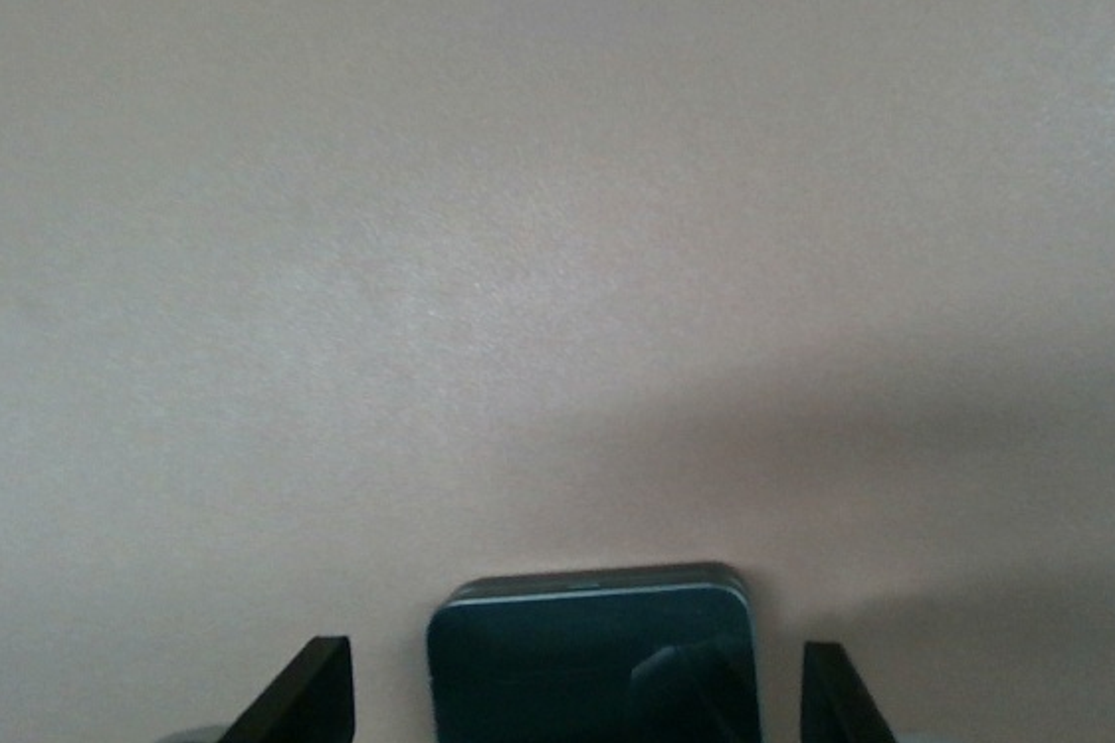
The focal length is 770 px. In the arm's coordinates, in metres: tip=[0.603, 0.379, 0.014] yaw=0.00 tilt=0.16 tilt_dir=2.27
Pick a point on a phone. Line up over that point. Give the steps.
Phone: at (597, 716)
Spot straight below the gripper: (588, 651)
Gap right in the image ≈ 0.001 m
Gap up in the image ≈ -0.015 m
Image right, in the arm's axes = (cos(yaw), sin(yaw)) = (cos(0.00), sin(0.00)) = (1.000, 0.000)
Image up, in the arm's axes = (-sin(yaw), cos(yaw)) = (0.000, 1.000)
Move = gap right × image right + gap up × image up = 0.001 × (1.000, 0.000) + (-0.015) × (0.000, 1.000) = (0.001, -0.015) m
New position = tip + move = (0.603, 0.379) + (0.001, -0.015) = (0.604, 0.364) m
Distance to move = √(0.001² + (-0.015)²) = 0.015 m
Lined up before the move (within 0.02 m)? 0.015 < 0.02, so yes
